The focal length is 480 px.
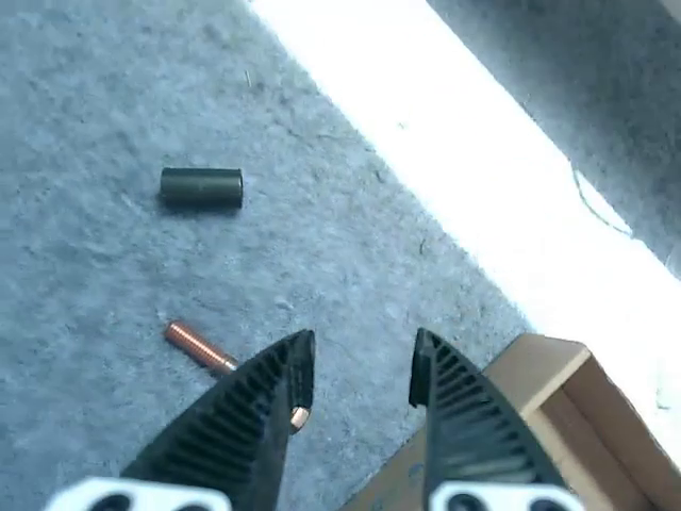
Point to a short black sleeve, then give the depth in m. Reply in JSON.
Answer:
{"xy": [200, 188], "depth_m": 0.212}

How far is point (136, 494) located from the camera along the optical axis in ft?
0.21

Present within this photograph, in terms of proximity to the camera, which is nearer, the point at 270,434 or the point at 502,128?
the point at 270,434

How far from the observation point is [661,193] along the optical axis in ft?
0.92

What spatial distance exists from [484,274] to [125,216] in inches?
7.05

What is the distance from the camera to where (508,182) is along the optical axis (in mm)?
261

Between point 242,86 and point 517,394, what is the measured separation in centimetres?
19.1

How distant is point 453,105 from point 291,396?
199mm

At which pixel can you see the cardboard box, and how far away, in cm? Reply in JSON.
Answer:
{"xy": [543, 373], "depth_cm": 21.1}

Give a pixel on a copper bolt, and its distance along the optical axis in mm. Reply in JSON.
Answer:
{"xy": [203, 349], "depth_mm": 216}

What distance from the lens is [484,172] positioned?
0.26 m

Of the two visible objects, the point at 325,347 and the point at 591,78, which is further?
the point at 591,78

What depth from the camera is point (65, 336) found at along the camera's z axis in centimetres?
21.0

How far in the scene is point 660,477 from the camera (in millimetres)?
234

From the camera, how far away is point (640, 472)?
25.0 centimetres

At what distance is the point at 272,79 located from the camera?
0.777 feet

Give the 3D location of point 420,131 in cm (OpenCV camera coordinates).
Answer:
(3.6, -6.6, 25.2)

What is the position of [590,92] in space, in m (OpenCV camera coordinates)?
(0.136, -0.094, 0.276)

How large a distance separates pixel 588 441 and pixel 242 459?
0.24 metres
